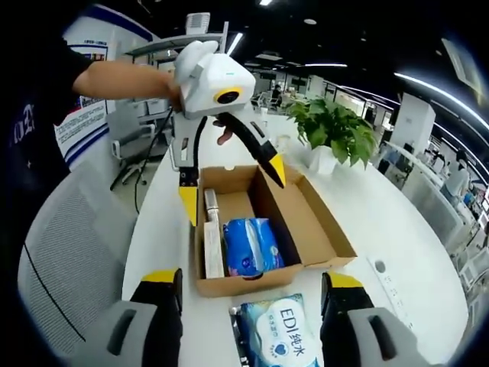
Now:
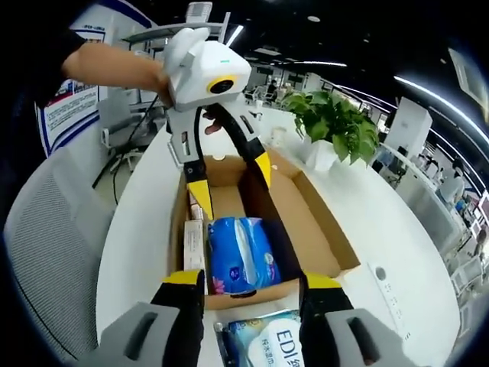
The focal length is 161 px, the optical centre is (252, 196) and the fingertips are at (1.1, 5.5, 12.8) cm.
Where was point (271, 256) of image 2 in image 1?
[276, 248]
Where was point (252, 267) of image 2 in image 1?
[260, 257]
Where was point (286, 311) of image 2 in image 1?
[290, 295]
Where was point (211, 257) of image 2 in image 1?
[226, 251]
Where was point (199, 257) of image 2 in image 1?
[217, 250]
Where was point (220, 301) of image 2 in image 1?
[234, 284]
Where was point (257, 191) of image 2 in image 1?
[265, 195]
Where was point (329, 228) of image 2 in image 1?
[329, 225]
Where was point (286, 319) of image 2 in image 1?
[288, 299]
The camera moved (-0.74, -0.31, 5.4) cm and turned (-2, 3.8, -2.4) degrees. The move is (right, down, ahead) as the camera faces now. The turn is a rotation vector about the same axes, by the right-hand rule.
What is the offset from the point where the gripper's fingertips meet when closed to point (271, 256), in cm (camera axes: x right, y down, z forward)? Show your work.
Same point in image 1: (276, 248)
Lens distortion: small
Corrected for the turn = (276, 248) rotated by (2, -3.8, 2.4) degrees = (263, 242)
Parallax in y = 242 − 256 = -14 px
Pixels from centre = 242 − 196 = 46 px
Depth = (focal length × move down − pixels from centre × move ahead) / parallax = (161 × (-0.31) − 46 × 5.4) / (-14) = (-49.91 − 248.4) / (-14) = -298.31 / (-14) = 21.3 cm
Right of the camera ≈ 2.7 cm
Down from the camera ≈ 8.3 cm
From the fingertips = (right, down, depth) − fingertips = (2.7, 8.3, 21.3) − (1.1, 5.5, 12.8) = (1.6, 2.8, 8.5) cm
Between the fingers? no
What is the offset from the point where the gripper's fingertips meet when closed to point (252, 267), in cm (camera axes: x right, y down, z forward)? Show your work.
Same point in image 1: (260, 257)
Lens distortion: too large to triangulate
Depth ≈ 20.0 cm
Right of the camera ≈ 0.0 cm
Down from the camera ≈ 9.4 cm
From the fingertips = (right, down, depth) − fingertips = (0.0, 9.4, 20.0) − (1.1, 5.5, 12.8) = (-1.1, 3.9, 7.2) cm
Between the fingers? no
